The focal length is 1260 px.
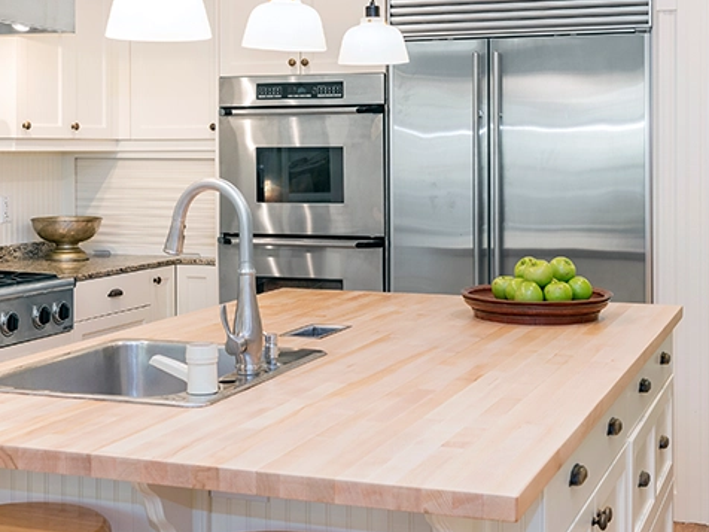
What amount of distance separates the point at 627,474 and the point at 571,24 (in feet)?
7.35

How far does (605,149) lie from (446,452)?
2.82 meters

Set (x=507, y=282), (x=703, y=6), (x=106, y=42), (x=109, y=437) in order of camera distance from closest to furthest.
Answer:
(x=109, y=437)
(x=507, y=282)
(x=703, y=6)
(x=106, y=42)

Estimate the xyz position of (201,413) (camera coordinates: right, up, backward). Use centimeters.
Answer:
(-26, -25, -211)

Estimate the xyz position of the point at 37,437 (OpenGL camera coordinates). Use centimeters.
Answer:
(-48, -26, -192)

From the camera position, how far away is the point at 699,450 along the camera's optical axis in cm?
450

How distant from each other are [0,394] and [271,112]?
9.52 feet

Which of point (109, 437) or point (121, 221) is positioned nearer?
point (109, 437)

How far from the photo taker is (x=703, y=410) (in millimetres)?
4501

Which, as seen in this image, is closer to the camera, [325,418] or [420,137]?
[325,418]

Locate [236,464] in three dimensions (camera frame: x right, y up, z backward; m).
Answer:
(-0.17, -0.28, -1.76)

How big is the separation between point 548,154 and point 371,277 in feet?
2.81

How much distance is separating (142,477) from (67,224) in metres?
3.57

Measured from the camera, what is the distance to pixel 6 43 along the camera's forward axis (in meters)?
4.71

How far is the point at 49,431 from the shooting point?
6.43 ft

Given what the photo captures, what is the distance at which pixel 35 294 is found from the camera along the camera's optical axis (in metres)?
4.28

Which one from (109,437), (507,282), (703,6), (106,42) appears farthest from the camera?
(106,42)

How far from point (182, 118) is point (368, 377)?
3.06 meters

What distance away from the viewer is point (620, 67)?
4.46m

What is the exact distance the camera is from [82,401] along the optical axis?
2.20 m

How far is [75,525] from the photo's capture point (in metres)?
2.18

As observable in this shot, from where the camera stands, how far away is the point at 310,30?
268 centimetres

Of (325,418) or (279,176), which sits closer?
(325,418)
